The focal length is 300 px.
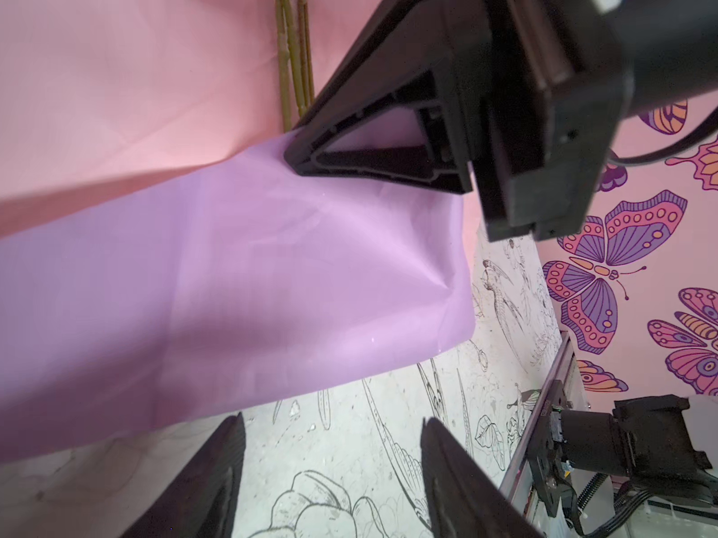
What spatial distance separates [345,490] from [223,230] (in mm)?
137

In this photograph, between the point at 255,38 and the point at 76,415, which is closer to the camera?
the point at 76,415

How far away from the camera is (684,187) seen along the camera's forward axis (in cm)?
55.6

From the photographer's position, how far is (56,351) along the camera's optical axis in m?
0.083

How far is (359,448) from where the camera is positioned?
0.565 feet

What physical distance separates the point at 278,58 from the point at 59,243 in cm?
15.2

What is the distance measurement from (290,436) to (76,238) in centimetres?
11.3

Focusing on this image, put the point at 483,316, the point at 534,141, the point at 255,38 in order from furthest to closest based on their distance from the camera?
the point at 483,316 > the point at 255,38 > the point at 534,141

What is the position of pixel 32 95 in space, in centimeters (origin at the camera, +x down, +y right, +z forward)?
(-5.2, -10.3, 8.5)

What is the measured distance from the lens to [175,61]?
0.124 metres

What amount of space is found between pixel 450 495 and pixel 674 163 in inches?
28.72

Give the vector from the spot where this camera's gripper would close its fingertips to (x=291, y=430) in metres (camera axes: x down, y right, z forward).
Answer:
(0.022, -0.023, 0.047)

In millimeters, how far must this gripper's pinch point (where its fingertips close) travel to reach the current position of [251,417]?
51

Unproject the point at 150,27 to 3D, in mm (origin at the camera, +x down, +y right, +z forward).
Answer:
(-96, -88, 118)

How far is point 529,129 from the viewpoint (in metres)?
0.080

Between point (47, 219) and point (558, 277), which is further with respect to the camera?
point (558, 277)

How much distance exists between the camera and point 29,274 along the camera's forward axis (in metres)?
0.080

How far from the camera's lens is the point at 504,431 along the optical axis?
1.081ft

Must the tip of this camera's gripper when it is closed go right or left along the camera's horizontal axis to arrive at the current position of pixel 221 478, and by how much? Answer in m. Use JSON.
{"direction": "left", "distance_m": 0.025}

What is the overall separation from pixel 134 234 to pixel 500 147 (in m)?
0.121

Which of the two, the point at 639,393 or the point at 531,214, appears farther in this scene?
the point at 639,393

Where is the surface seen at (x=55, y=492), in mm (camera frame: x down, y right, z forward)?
(60, -87, 80)

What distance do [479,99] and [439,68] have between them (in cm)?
1.6

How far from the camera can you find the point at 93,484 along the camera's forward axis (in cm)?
8.6

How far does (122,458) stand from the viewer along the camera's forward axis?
9.2cm

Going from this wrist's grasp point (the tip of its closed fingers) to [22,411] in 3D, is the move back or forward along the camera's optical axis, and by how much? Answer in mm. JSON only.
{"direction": "back", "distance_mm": 18}

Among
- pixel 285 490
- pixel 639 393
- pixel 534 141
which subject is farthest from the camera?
pixel 639 393
